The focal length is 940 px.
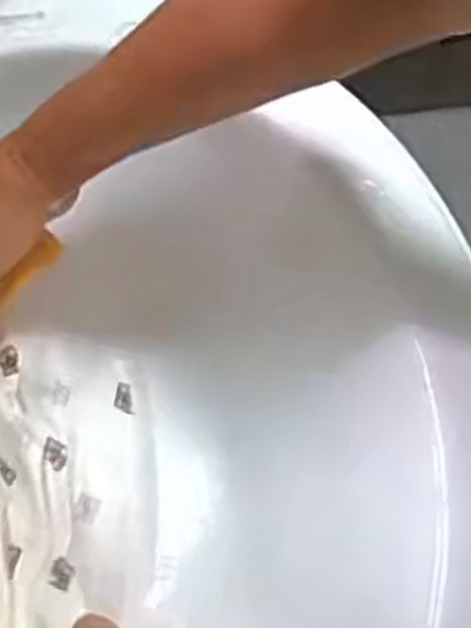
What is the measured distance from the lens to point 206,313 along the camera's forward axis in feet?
1.865

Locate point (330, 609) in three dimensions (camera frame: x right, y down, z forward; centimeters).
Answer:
(5.1, 15.7, 52.1)

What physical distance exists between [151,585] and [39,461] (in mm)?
93

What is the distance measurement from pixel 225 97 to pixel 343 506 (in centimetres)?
26.1

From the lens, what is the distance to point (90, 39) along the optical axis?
1.597ft

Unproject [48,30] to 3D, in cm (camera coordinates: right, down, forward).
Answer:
(-9.8, -14.9, 48.3)

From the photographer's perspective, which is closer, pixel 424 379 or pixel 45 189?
pixel 45 189

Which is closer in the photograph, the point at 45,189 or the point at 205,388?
the point at 45,189

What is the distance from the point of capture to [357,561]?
53.3cm

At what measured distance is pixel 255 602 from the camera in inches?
20.28

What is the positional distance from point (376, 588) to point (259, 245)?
0.201m

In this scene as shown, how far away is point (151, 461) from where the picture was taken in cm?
52.8

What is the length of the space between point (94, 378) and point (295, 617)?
16.9 centimetres

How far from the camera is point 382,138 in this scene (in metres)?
0.502

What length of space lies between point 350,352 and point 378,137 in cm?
13.3

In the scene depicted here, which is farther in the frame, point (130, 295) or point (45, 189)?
point (130, 295)

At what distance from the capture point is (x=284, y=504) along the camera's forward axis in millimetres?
538

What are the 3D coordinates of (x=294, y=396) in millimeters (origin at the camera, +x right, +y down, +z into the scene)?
(35, 48, 559)

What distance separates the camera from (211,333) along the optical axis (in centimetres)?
57.1

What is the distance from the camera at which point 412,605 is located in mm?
527

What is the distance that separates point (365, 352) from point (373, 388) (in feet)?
0.071
